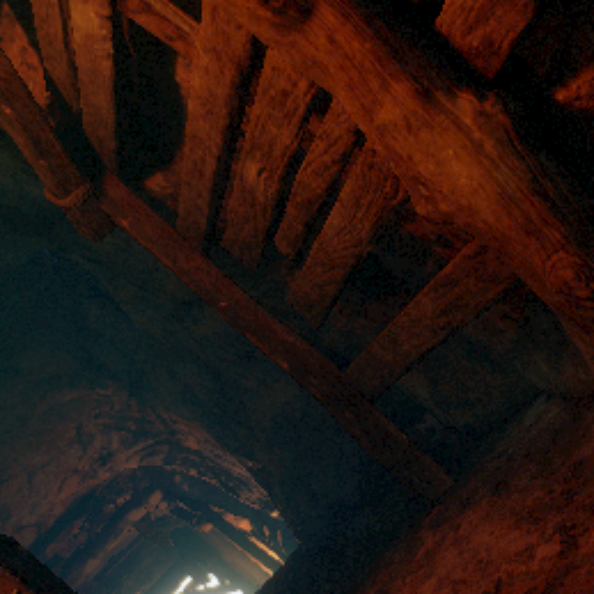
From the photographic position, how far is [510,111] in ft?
6.63

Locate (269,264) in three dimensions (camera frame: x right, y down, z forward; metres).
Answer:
(-0.15, -0.20, 5.06)

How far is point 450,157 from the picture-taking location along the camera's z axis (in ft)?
6.79

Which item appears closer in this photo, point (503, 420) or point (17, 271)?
point (503, 420)

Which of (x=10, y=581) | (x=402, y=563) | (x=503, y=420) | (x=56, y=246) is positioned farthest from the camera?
(x=56, y=246)

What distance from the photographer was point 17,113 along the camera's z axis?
4.20 m

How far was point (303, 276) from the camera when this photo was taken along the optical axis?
3912mm

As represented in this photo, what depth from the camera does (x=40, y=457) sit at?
10972mm

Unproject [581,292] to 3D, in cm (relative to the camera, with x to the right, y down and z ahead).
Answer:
(80, -1, 197)

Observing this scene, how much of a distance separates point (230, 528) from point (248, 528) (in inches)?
21.7

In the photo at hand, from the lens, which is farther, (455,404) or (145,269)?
(145,269)

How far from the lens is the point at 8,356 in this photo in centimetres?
942

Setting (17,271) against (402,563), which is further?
(17,271)

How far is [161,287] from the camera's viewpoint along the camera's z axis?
7.05 metres

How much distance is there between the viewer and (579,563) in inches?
98.0

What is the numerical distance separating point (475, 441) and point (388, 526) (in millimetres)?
920

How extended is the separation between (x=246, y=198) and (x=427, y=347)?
1158 millimetres

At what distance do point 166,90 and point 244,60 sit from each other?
4.85 feet

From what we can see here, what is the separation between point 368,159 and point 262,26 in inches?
28.2

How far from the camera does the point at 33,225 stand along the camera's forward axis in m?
7.59

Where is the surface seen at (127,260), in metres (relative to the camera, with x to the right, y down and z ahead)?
(-1.48, -0.30, 7.11)

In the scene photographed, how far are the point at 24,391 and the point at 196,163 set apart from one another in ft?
23.1

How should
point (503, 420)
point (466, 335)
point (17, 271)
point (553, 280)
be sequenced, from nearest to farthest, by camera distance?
point (553, 280) < point (466, 335) < point (503, 420) < point (17, 271)
